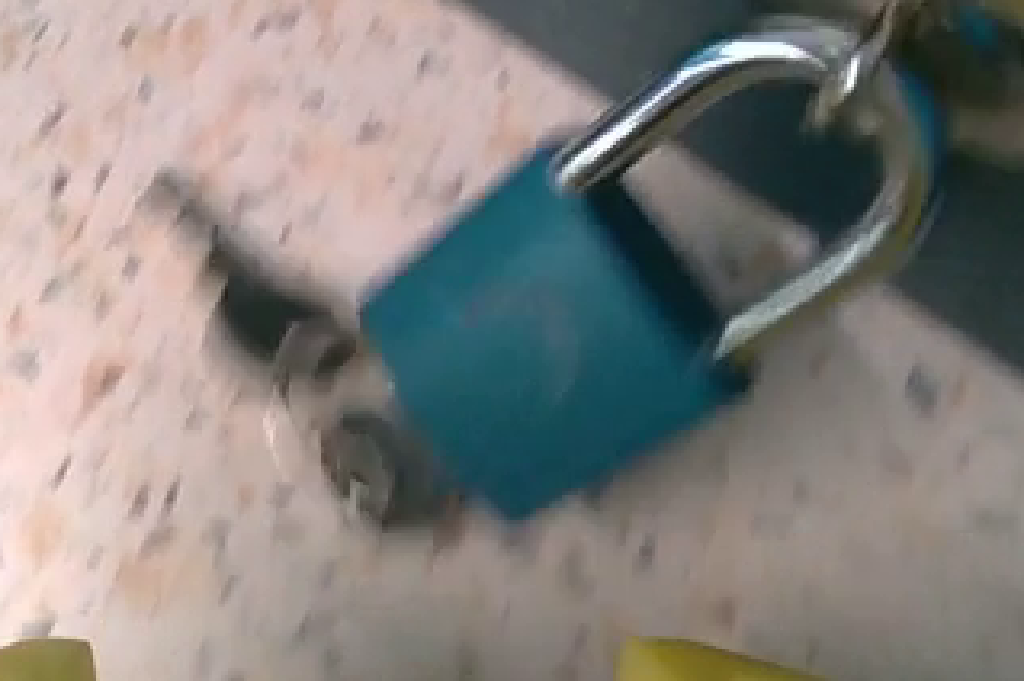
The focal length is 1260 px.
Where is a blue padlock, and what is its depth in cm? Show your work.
Location: (547, 338)
Endpoints: (570, 144), (746, 365)
Apparent size = sqrt((746 - 570)**2 + (365 - 144)**2) = 283 px
Physical size ~ 2.1 cm
Depth = focal length * physical size / apparent size = 1260 * 2.1 / 283 = 9.3 cm
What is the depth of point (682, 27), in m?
0.100
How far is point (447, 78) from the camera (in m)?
0.132
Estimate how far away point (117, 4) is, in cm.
14.2
